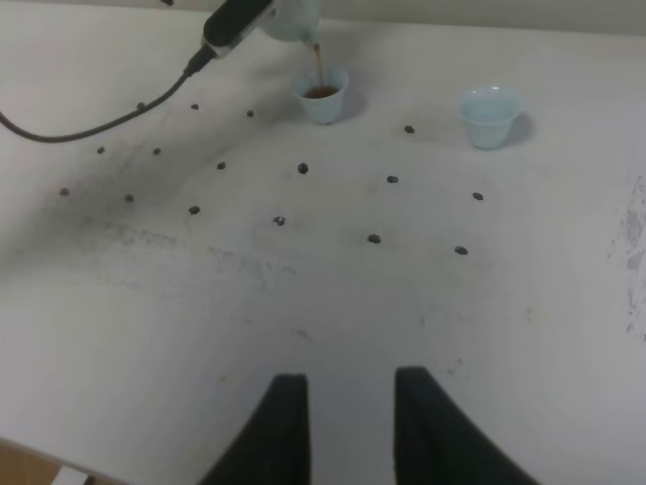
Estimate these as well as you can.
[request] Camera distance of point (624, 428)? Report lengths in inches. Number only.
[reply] 3.6
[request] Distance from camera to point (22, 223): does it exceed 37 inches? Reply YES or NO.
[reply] NO
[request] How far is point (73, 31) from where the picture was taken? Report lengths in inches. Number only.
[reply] 32.7
